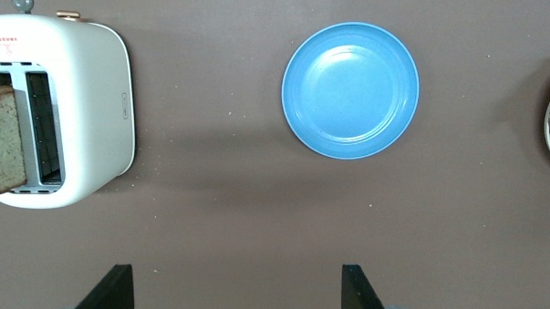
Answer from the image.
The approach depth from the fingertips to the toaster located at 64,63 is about 8.9 in.
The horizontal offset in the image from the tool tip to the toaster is 8.0 in left.
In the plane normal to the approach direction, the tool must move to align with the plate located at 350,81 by 5.6 in right and 4.5 in up.
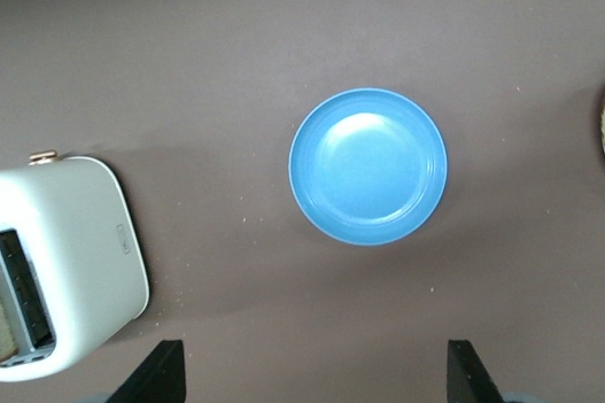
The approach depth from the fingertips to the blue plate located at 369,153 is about 16.4 in.
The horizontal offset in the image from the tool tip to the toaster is 11.4 in left.
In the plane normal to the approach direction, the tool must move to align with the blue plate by 1.6 in right and 2.4 in up.
